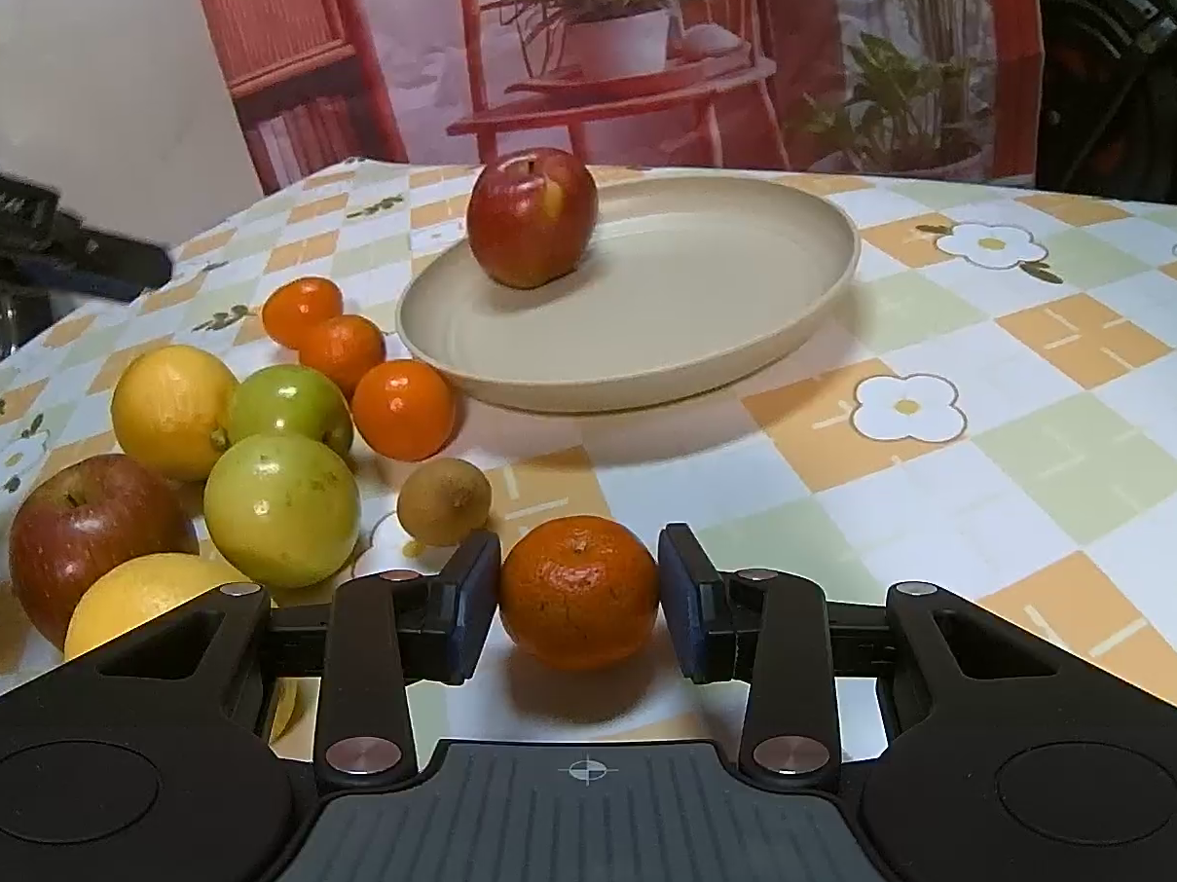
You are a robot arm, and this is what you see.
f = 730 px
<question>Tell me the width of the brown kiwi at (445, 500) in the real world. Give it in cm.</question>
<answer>About 2.8 cm</answer>
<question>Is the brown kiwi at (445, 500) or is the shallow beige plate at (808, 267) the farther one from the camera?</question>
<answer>The shallow beige plate</answer>
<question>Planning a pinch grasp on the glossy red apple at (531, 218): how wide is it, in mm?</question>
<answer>About 61 mm</answer>
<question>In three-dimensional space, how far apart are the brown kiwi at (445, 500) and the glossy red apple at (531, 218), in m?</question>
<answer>About 0.157 m</answer>
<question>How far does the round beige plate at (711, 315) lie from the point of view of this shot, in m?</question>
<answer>About 0.290 m</answer>
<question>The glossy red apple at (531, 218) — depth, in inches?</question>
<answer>About 12.5 in</answer>
